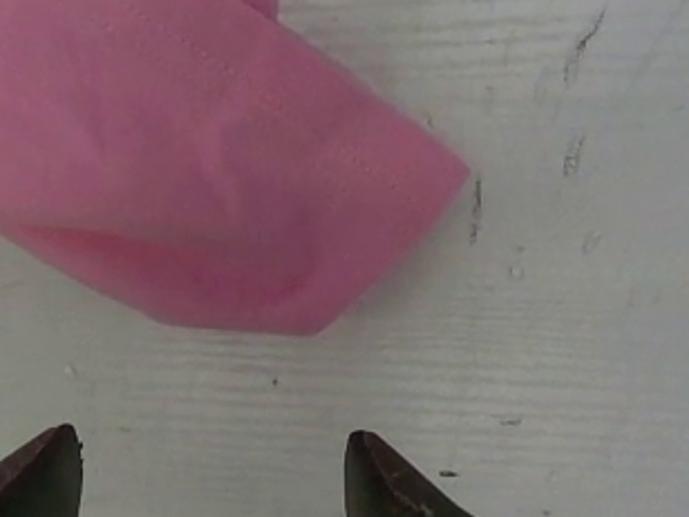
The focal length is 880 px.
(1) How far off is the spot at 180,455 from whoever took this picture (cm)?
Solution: Approximately 23.1 cm.
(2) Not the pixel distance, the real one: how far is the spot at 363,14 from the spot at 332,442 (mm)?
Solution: Approximately 106 mm.
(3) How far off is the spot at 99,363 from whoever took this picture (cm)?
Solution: Approximately 22.5 cm.
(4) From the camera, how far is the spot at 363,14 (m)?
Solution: Approximately 0.207 m.
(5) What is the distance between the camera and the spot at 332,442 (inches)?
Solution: Approximately 9.0 in.
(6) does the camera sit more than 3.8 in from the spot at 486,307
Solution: Yes.
